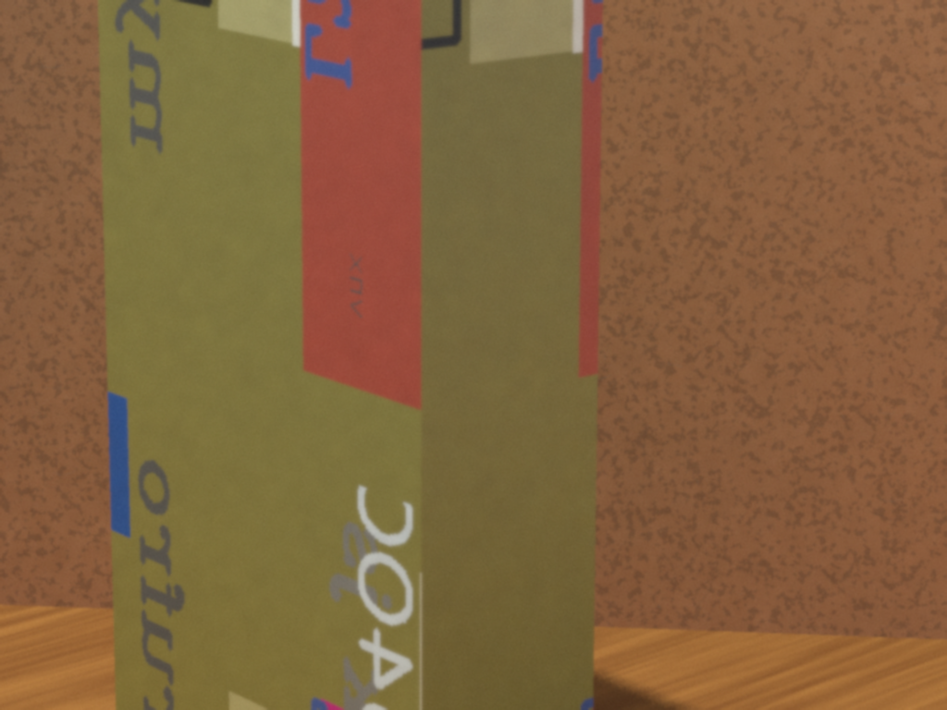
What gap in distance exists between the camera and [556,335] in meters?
0.508

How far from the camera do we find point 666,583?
62.4 cm

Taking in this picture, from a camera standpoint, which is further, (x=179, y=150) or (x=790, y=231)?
(x=790, y=231)

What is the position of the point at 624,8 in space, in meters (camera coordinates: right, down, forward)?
(0.028, -0.064, 0.597)

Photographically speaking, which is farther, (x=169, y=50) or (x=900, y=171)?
(x=900, y=171)

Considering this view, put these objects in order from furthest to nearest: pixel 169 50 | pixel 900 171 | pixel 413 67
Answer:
pixel 900 171, pixel 169 50, pixel 413 67

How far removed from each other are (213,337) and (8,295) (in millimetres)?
99

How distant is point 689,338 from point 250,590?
0.115 m

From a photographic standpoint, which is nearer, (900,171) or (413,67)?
(413,67)

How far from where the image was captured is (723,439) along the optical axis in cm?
61.5

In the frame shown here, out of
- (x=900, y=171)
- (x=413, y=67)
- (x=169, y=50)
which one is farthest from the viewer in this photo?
(x=900, y=171)

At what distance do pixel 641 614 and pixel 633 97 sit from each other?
10.2 cm

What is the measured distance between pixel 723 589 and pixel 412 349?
0.149 m

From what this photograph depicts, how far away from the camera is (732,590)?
2.043 feet

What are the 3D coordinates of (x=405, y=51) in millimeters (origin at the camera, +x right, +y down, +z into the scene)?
(-10, -46, 483)

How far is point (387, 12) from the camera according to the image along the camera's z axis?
0.485 m

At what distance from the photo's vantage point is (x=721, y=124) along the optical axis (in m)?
0.600

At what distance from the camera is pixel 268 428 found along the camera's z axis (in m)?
0.527

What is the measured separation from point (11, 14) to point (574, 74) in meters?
0.152

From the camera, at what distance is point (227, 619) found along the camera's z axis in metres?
0.546

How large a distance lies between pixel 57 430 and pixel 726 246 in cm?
13.6

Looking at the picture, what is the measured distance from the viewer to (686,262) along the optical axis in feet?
1.993

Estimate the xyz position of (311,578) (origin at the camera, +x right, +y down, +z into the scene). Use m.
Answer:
(-0.027, 0.036, 0.524)
